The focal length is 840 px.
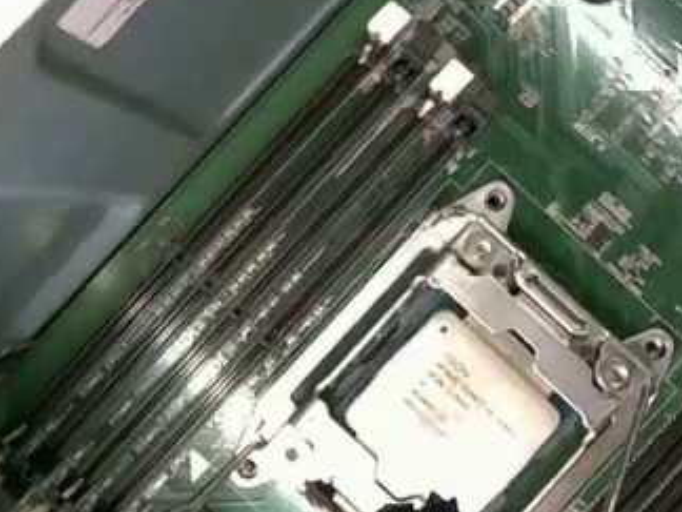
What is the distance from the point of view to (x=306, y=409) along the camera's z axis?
0.21 m

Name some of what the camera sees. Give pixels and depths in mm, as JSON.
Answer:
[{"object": "thin metal locking lever", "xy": [617, 479], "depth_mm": 217}, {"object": "silvery cpu cover", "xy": [542, 306], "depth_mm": 211}]

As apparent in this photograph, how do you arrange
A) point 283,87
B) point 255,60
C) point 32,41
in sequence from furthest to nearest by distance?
point 283,87 → point 255,60 → point 32,41

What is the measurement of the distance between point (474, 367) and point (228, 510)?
74mm

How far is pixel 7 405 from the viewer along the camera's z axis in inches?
8.66

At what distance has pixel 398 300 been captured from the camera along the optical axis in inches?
8.38

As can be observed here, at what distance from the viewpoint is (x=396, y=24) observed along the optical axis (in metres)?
0.20

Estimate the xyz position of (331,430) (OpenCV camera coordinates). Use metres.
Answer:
(-0.002, 0.043, 0.211)

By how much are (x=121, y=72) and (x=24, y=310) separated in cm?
9.9

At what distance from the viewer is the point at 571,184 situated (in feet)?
0.70

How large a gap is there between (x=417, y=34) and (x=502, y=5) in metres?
0.03

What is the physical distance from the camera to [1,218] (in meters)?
0.14

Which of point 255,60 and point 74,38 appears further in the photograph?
point 255,60

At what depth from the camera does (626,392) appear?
0.694 ft

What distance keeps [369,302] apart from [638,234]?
0.236 feet

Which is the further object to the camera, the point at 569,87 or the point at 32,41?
the point at 569,87

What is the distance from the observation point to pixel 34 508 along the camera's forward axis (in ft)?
0.67

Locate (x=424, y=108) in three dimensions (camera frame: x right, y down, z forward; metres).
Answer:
(0.021, -0.037, 0.207)
